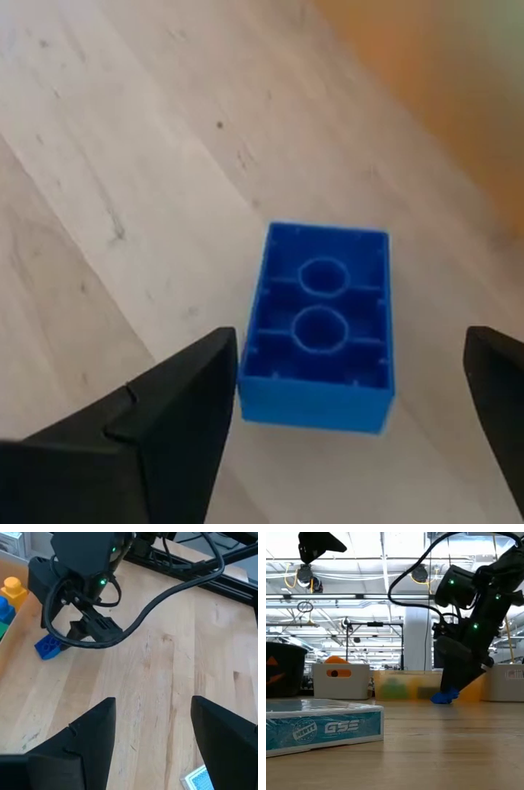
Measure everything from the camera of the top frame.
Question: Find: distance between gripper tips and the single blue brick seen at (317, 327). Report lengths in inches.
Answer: ~0.4 inches

